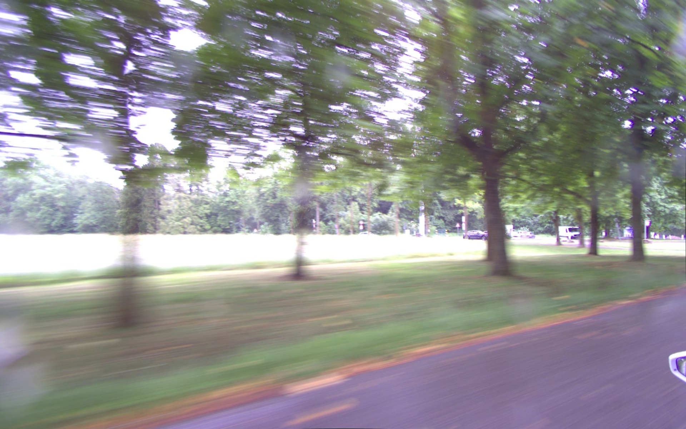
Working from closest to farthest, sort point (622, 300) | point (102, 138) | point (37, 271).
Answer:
point (622, 300)
point (102, 138)
point (37, 271)

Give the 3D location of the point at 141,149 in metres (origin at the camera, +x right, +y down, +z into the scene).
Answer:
(-3.30, -1.05, 5.69)

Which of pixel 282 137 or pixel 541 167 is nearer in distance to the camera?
pixel 282 137

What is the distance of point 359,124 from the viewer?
607 cm

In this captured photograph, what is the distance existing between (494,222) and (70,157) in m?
13.6

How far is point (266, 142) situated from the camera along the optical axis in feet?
50.3

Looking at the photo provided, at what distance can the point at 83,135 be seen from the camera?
10.8 meters

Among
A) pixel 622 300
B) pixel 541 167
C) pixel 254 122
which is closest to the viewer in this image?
pixel 254 122

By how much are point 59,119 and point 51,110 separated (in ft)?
1.48

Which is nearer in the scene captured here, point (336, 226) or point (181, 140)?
point (181, 140)

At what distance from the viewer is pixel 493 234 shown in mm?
10466

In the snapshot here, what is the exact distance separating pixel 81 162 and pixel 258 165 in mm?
6255

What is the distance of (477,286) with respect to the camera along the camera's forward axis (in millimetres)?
8596

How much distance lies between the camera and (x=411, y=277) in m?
10.3

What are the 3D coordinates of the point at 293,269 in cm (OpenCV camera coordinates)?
(-172, 169, 1174)

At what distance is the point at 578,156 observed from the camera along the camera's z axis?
1694 cm

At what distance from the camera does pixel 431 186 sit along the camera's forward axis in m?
16.4

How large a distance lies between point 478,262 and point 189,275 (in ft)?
38.2

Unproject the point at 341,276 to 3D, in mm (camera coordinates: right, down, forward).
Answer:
(-147, 1761, 10900)

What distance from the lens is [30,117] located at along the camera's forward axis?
876 cm

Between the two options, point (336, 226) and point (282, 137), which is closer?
point (282, 137)

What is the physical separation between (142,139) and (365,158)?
1047 centimetres

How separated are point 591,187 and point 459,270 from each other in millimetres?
15300
